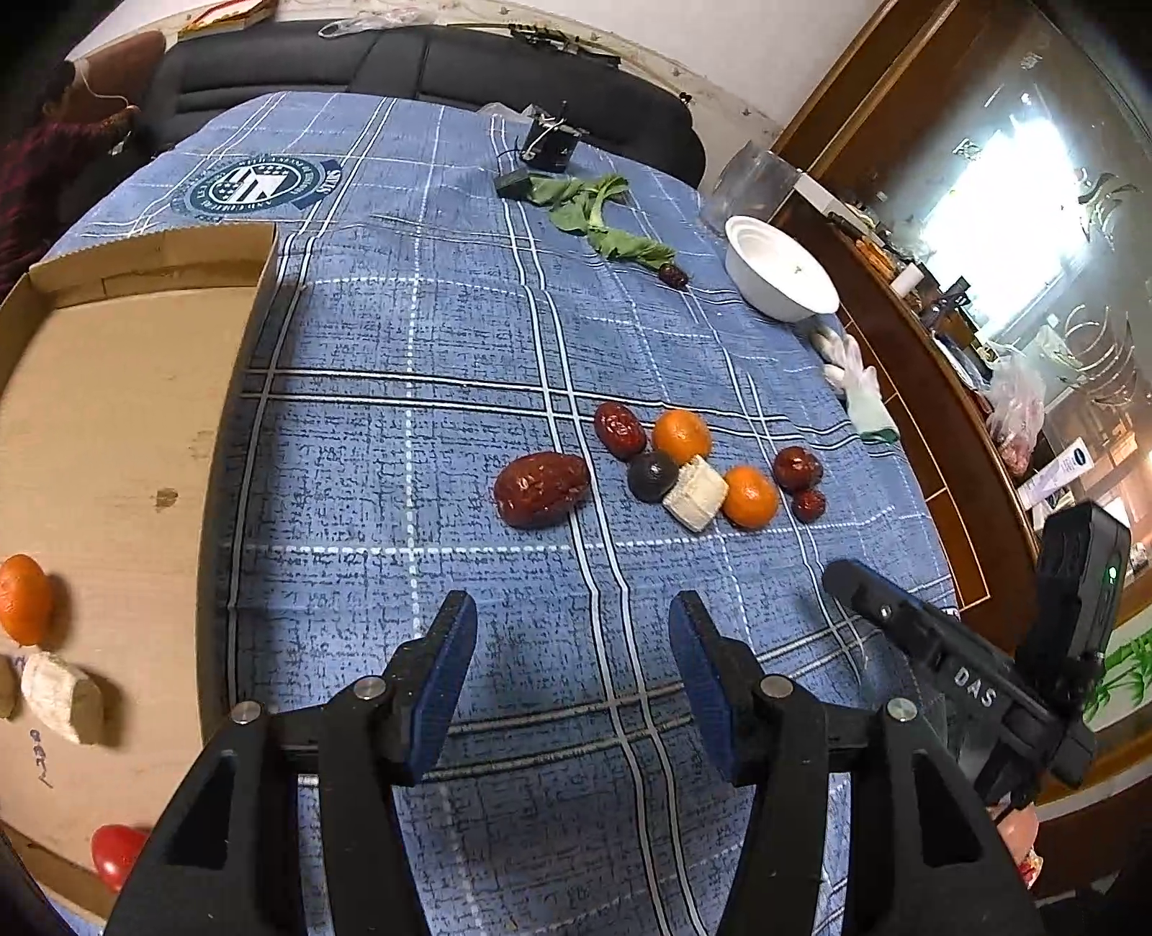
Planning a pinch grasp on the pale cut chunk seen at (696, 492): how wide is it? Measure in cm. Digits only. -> 3.1
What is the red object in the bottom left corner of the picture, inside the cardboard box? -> It is a shiny red, rounded item that looks like a small tomato.
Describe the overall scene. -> A black two-fingered gripper reaches over a surface covered with a blue checked cloth, where several pieces of produce are laid out. An open cardboard box with a few more items sits on the left, and a dark padded backrest stretches across the far end. On the right is a wooden cabinet with a mirror or glass panel reflecting bright light.
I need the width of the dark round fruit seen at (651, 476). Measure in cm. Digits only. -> 2.4
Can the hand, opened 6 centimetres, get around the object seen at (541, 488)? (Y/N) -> Y.
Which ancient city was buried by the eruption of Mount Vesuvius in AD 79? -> Pompeii
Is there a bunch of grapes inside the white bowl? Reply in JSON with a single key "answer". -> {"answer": "no"}
